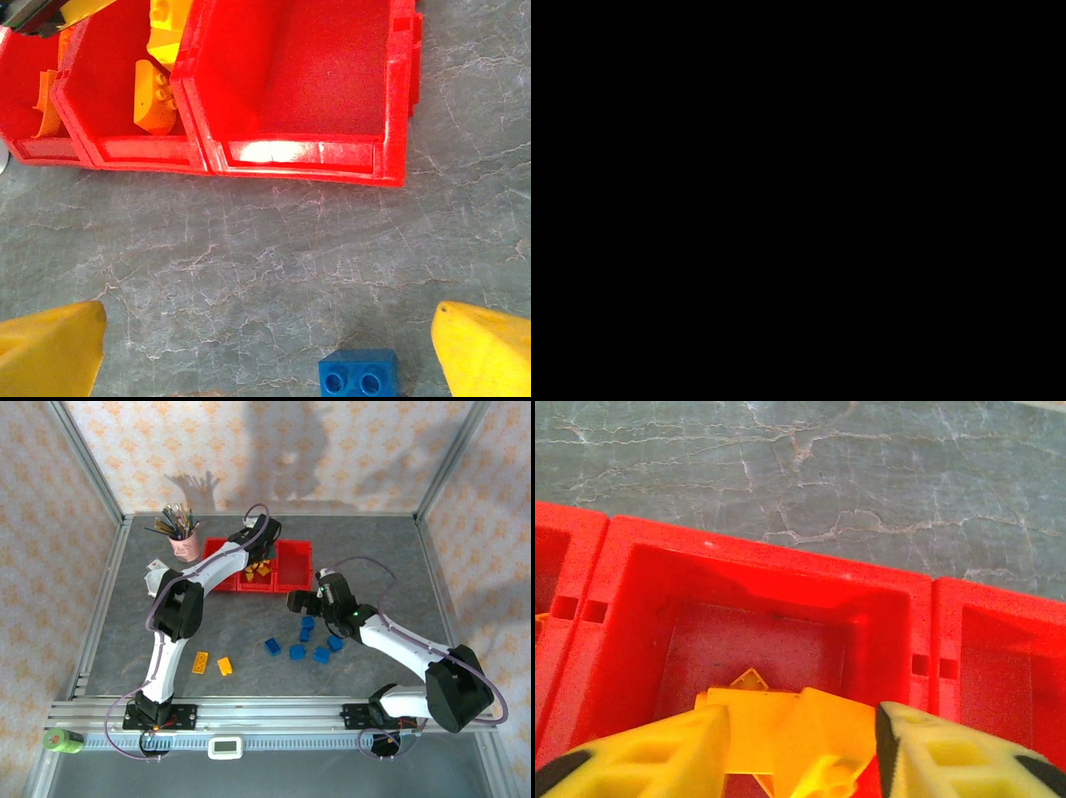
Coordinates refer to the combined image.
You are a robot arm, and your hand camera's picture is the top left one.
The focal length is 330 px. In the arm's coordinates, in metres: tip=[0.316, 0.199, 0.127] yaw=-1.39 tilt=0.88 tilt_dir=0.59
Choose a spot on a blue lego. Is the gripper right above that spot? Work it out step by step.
Blue lego: at (358, 375)
Spot straight below the gripper: (352, 312)
Gap right in the picture: about 0.008 m
Gap up in the picture: about -0.026 m
Picture right, in the arm's axes = (cos(yaw), sin(yaw)) = (cos(-1.39), sin(-1.39)) = (0.180, -0.984)
Picture up, in the arm's axes = (-sin(yaw), cos(yaw)) = (0.984, 0.180)
Move = gap right * picture right + gap up * picture up = 0.008 * (0.180, -0.984) + (-0.026) * (0.984, 0.180) = (-0.024, -0.013) m
New position = tip + move = (0.316, 0.199) + (-0.024, -0.013) = (0.292, 0.186) m
Distance to move = sqrt((-0.024)^2 + (-0.013)^2) = 0.027 m
Lined up (within 0.02 m)? 0.027 >= 0.02, so no
